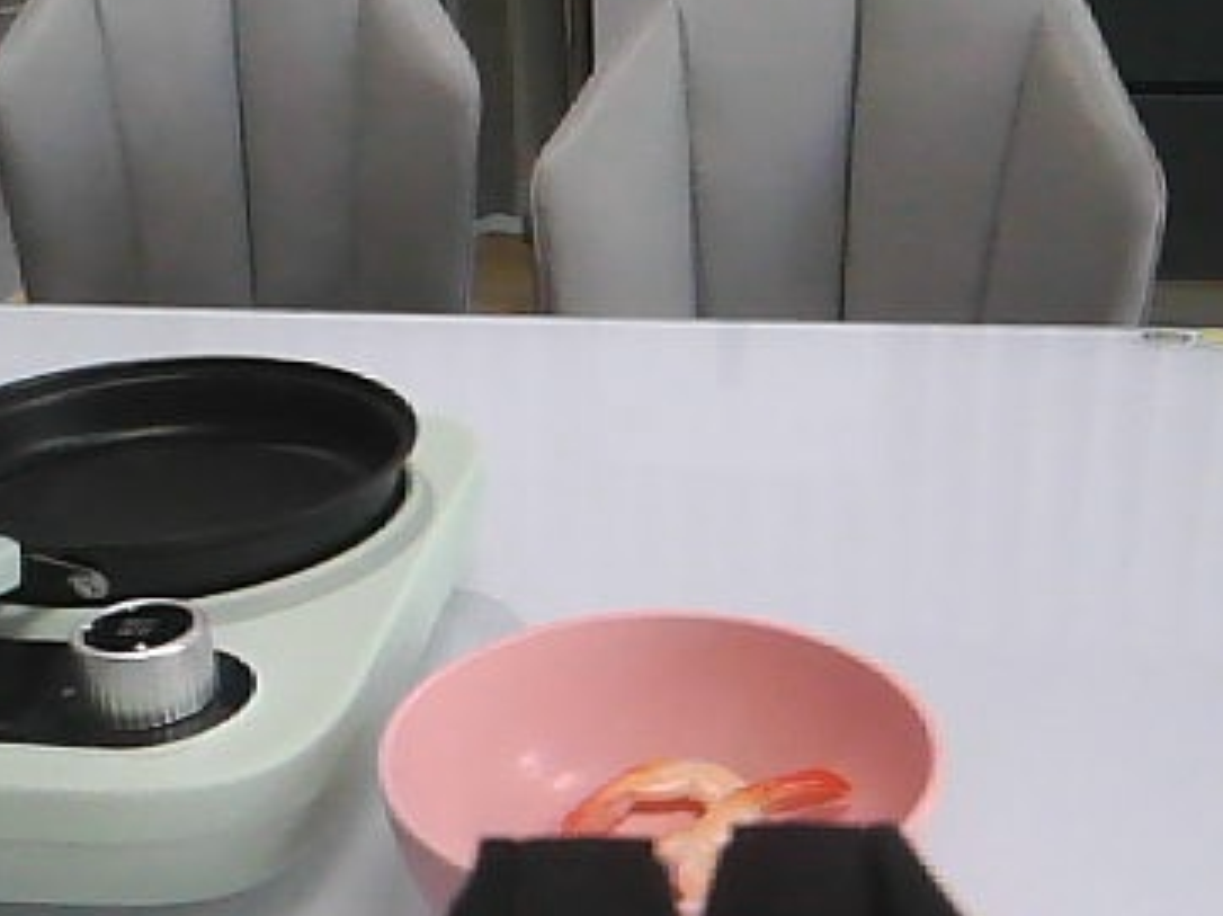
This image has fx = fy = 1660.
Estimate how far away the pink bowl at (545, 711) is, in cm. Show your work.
True span ≈ 13.2 cm
Edges: (384, 786), (914, 694)
Span in the image = √((914 − 384)² + (786 − 694)²) = 538 px
Distance from the camera = focal length × true span ÷ span in the image = 1660 × 13.2 ÷ 538 = 40.7 cm
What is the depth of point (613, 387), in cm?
81.1
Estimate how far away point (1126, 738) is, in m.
0.512
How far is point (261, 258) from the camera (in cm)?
183.0
